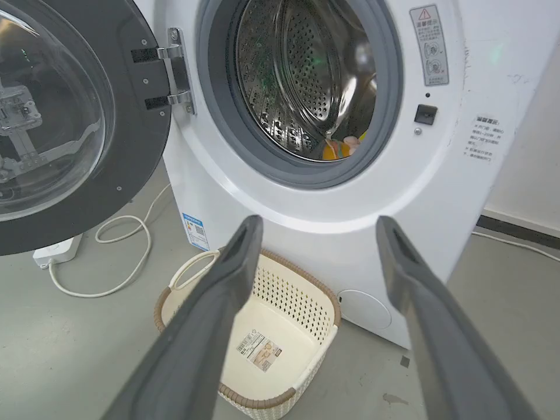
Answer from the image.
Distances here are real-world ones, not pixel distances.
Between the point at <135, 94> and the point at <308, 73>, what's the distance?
18.5 inches
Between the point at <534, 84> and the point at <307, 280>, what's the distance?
17.7 inches
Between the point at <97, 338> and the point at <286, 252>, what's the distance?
17.6 inches
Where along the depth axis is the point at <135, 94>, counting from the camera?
18.6 inches
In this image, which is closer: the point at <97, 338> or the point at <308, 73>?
The point at <97, 338>
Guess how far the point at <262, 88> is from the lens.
30.0 inches
